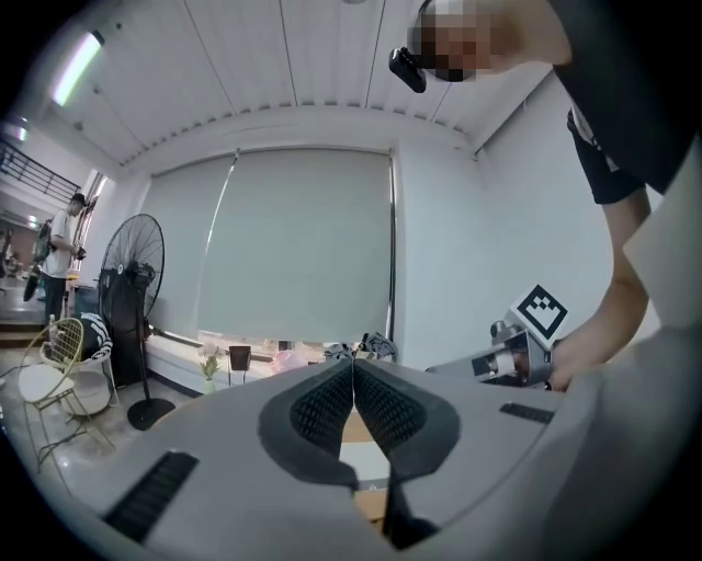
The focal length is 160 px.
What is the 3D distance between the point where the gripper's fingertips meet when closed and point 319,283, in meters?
1.267

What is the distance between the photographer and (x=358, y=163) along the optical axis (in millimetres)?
1508

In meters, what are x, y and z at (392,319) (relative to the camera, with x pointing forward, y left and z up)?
(1.372, -0.338, -0.345)

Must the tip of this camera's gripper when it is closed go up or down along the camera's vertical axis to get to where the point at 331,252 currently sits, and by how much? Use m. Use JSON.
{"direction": "up", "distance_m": 0.280}

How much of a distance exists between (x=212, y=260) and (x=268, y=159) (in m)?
1.186

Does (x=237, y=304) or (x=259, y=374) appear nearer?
(x=259, y=374)

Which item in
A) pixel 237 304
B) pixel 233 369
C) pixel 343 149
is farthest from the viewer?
pixel 343 149

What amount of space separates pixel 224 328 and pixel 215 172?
5.577 feet

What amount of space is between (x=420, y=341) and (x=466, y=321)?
0.483 m

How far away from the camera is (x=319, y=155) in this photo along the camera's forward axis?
1.481 metres

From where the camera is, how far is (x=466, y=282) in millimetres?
1290

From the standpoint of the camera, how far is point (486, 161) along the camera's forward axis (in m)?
1.344

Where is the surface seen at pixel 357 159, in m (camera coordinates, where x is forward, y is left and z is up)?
(1.514, -0.047, 1.259)

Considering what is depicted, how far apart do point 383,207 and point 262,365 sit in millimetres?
1760

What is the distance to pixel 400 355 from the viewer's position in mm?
1154

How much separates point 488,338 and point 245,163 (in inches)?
119.59

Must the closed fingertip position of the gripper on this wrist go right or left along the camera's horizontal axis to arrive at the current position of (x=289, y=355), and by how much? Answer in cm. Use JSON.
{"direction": "left", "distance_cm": 50.1}

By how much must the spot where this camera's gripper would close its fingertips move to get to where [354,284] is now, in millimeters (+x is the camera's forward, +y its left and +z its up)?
(1265, -11, 10)

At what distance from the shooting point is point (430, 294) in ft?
4.084

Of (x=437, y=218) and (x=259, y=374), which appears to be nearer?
(x=259, y=374)

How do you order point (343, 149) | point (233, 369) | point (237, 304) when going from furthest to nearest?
point (343, 149)
point (237, 304)
point (233, 369)

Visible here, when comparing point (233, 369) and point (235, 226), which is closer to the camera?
point (233, 369)

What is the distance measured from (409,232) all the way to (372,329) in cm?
85.5

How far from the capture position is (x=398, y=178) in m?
1.398

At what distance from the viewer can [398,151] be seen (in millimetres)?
1379

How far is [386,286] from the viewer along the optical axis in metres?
1.401

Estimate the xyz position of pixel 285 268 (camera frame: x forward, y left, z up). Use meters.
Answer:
(1.330, 0.560, 0.086)
